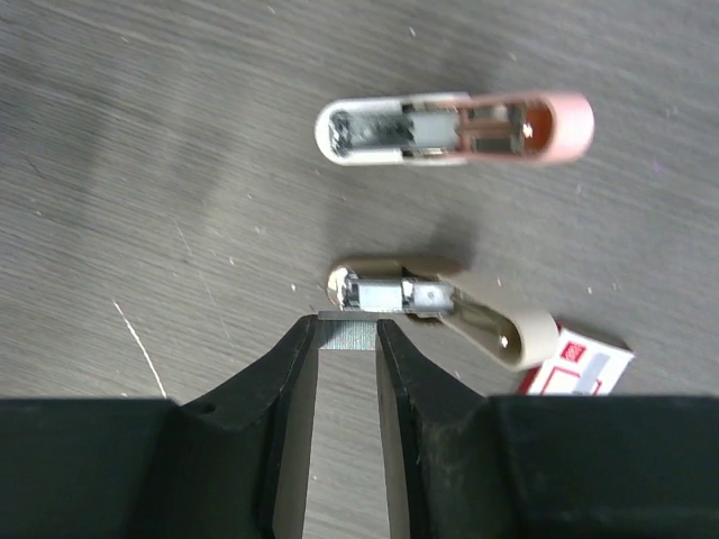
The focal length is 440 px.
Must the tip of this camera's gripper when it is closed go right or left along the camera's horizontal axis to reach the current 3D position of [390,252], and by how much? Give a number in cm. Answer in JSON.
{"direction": "right", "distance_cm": 2.1}

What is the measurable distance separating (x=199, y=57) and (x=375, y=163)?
0.093 metres

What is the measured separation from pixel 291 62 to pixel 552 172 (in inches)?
5.04

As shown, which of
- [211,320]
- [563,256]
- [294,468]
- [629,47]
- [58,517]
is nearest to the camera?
[58,517]

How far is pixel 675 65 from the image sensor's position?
184 mm

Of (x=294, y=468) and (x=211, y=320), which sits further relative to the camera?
(x=211, y=320)

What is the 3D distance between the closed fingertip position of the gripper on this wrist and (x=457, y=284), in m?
0.062

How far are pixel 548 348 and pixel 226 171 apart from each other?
162 millimetres

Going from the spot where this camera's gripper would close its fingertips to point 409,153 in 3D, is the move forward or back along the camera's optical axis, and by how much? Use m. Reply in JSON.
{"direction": "forward", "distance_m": 0.041}

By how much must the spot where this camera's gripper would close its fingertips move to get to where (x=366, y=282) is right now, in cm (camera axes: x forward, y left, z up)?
(5.7, -0.8, 1.4)

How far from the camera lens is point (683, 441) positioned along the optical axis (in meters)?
0.032

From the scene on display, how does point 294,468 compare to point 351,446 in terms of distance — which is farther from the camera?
point 351,446

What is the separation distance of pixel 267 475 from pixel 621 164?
0.206 m

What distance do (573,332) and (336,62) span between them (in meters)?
0.169

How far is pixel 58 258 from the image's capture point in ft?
0.775

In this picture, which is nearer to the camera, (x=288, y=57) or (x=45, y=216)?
(x=288, y=57)

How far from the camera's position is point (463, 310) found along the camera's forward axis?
0.195 meters

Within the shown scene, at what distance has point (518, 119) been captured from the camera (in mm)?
146

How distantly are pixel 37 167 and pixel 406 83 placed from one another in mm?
188

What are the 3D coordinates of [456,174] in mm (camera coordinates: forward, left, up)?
(206, -48, 47)

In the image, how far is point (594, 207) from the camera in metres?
0.205

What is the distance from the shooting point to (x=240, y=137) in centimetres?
20.8

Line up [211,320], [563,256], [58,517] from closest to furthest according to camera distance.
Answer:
[58,517]
[563,256]
[211,320]

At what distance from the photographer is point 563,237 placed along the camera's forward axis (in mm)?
211

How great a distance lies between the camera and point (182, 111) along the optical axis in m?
0.206

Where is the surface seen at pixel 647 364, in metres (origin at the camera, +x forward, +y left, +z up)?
(0.228, -0.154, -0.047)

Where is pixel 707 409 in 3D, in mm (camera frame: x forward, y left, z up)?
(34, -27, -10)
